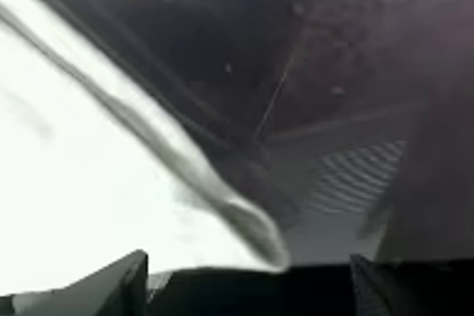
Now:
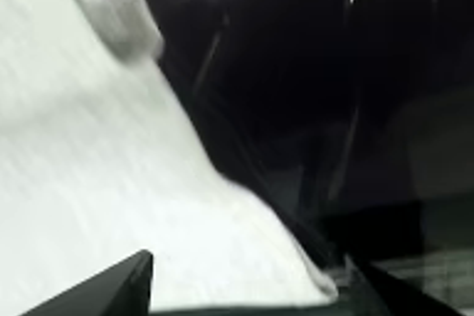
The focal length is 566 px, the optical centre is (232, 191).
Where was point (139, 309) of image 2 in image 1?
on the gripper
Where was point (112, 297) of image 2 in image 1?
on the gripper
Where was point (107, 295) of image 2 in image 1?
on the gripper
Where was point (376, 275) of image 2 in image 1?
on the gripper
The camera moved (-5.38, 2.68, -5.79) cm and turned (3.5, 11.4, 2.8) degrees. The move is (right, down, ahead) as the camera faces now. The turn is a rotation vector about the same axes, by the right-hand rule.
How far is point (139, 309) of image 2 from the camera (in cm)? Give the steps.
Match in image 1: it moves with the camera, so can't triangulate
Depth ≈ 15.1 cm
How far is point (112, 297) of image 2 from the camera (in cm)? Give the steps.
Match in image 1: it moves with the camera, so can't triangulate
Depth ≈ 12.9 cm
